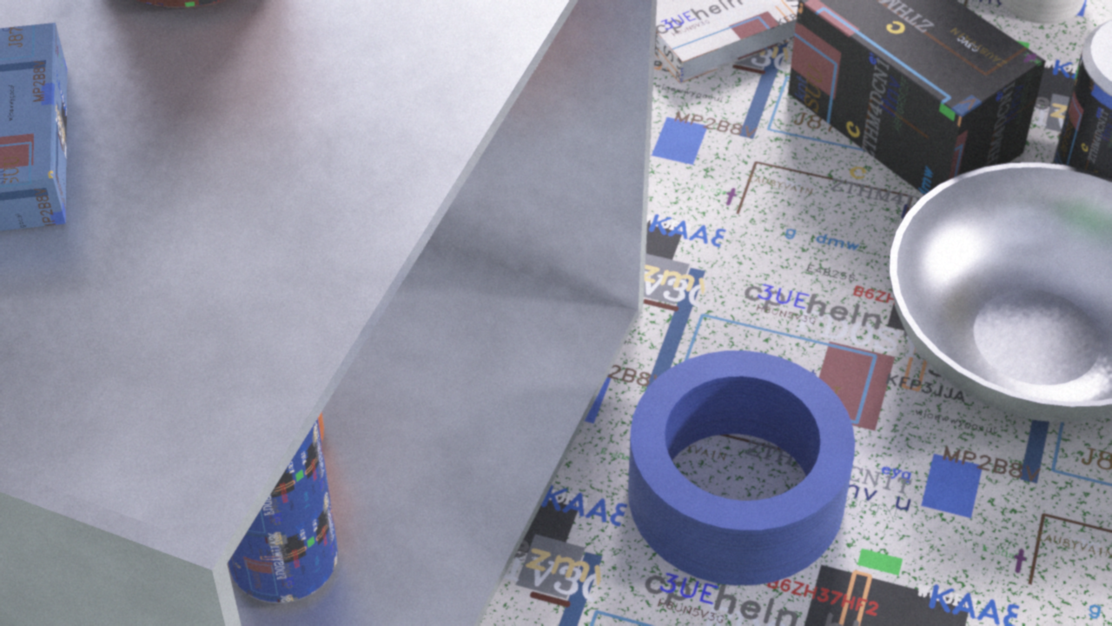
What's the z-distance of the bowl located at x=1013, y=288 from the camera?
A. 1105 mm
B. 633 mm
A
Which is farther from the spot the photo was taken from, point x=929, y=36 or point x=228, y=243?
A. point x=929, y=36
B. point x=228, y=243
A
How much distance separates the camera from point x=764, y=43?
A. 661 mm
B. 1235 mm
B
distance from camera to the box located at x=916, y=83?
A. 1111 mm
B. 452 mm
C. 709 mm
A
